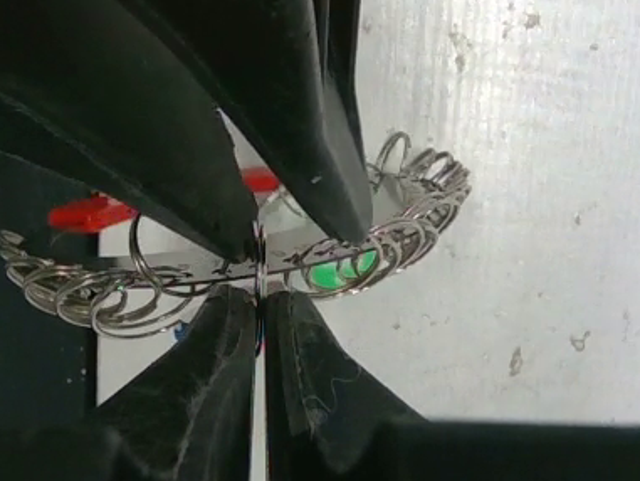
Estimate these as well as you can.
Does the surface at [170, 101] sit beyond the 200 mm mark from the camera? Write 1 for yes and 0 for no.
0
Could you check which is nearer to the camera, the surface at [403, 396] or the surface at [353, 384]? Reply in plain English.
The surface at [353, 384] is nearer the lens.
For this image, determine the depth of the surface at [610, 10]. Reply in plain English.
253 mm.
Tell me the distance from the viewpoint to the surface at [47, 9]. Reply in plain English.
Looks like 81 mm.
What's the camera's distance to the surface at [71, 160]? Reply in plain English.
Looks like 103 mm.
